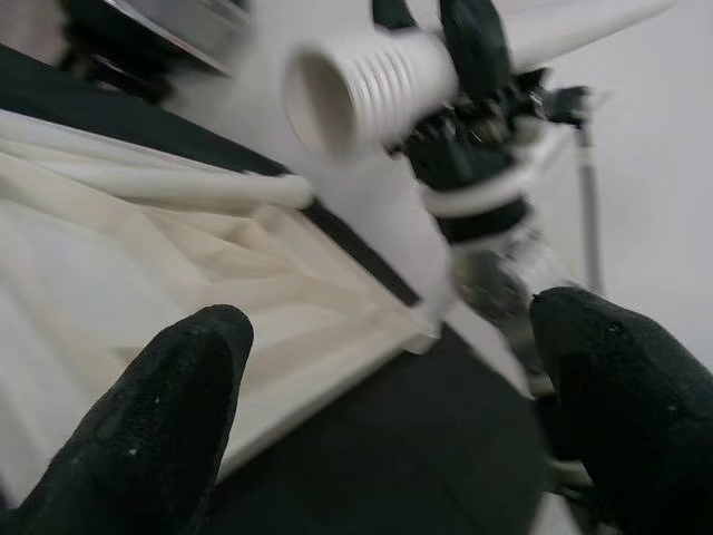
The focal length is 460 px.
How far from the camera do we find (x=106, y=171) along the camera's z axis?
370 millimetres

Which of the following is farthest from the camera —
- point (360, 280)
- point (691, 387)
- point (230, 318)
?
point (360, 280)

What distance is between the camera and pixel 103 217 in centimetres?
33.6

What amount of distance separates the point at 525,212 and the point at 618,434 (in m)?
0.193

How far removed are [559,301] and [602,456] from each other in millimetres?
30

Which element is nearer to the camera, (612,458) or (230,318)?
(612,458)

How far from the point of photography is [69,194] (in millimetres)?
323

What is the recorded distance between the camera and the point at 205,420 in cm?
7.5

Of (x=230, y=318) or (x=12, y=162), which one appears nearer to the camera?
(x=230, y=318)

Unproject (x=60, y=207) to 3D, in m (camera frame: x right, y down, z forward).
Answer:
(-0.215, -0.044, 0.313)

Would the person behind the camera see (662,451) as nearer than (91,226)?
Yes

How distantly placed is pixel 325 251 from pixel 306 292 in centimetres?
14.0

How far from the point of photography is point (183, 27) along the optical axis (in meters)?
0.906

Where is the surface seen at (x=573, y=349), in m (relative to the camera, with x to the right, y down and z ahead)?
(0.037, 0.014, 0.080)

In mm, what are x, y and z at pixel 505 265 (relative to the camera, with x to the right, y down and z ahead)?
(79, -2, 255)

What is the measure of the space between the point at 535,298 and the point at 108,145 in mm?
427

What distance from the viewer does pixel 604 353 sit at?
2.83 inches

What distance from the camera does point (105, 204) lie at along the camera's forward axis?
34.3 centimetres

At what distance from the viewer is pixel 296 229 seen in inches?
23.25

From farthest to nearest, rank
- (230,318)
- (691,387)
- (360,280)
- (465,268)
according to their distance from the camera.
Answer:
(360,280) > (465,268) > (230,318) > (691,387)

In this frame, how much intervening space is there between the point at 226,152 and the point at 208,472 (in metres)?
0.777

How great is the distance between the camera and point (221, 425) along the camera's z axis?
0.083 m

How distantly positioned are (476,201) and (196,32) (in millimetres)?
924
